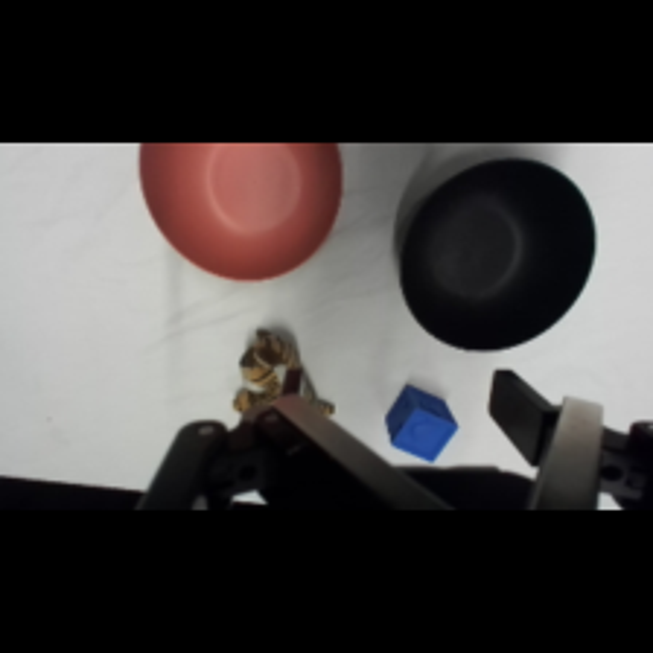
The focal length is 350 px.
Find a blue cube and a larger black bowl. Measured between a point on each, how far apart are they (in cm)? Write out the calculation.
Blue cube: at (421, 424), depth ≈ 38.8 cm
Larger black bowl: at (497, 252), depth ≈ 37.5 cm
Difference in the image plane ≈ 20.2 cm
Depth difference = 38.8 - 37.5 = 1.3 cm
Straight-line distance = √(difference in the image plane² + depth difference²) = √(20.2² + 1.3²) = 20.2 cm
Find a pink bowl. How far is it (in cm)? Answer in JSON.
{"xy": [240, 205], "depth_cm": 36.0}
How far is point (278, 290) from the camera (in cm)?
39.4
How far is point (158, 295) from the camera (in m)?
0.396
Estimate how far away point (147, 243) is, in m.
0.377
